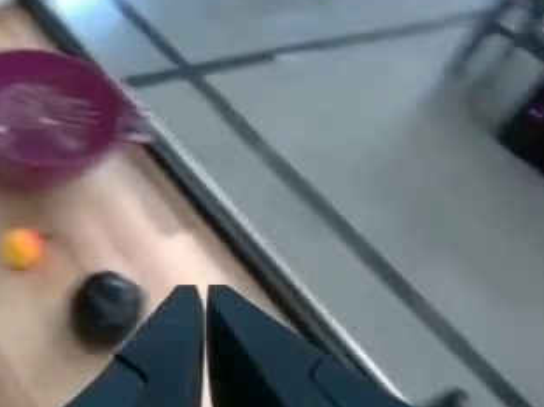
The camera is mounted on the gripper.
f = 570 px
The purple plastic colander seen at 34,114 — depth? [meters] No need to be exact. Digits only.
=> 0.50
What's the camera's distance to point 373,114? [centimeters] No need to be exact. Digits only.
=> 254
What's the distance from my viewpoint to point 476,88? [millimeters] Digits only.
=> 3034
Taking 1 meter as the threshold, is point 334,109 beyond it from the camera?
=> Yes.
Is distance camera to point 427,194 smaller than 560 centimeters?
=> Yes.
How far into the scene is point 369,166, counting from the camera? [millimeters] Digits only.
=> 2276
